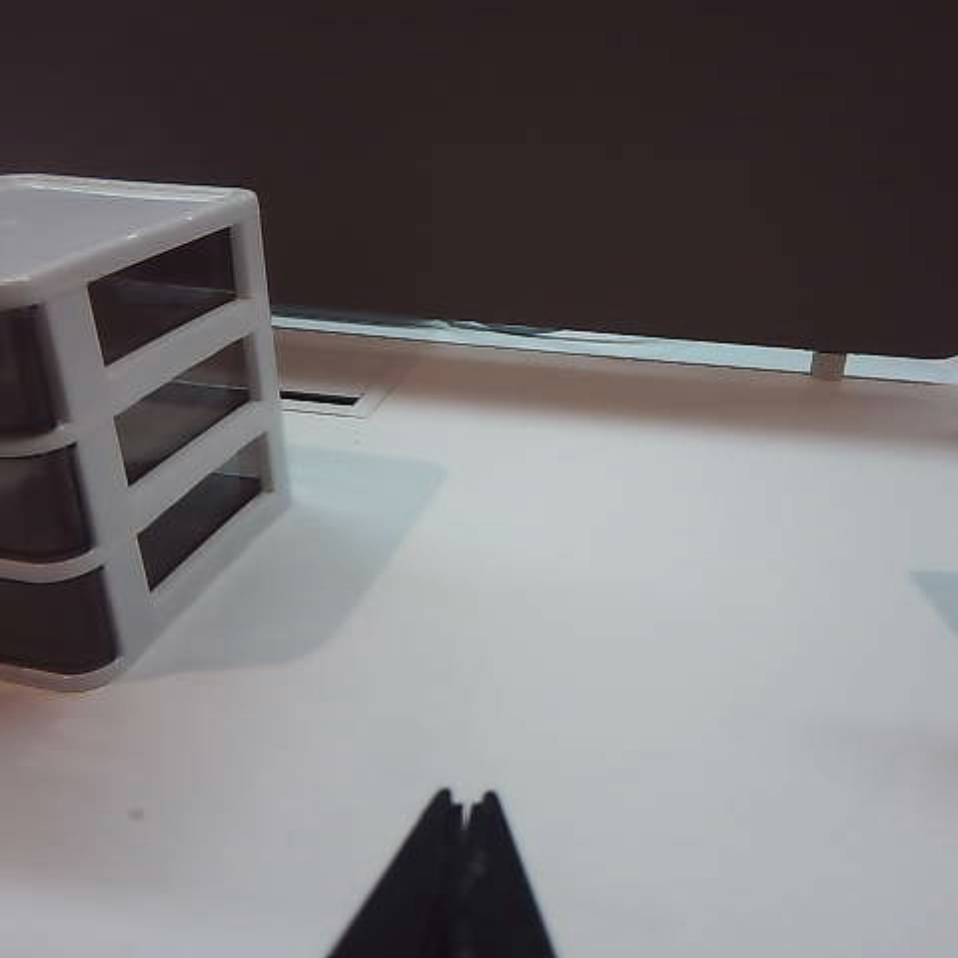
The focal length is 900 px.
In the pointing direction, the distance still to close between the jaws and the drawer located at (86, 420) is 8.5 inches.
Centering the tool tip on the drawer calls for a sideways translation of 6.3 inches to the left.
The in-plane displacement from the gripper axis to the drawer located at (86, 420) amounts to 6.3 inches to the left and 2.7 inches down.
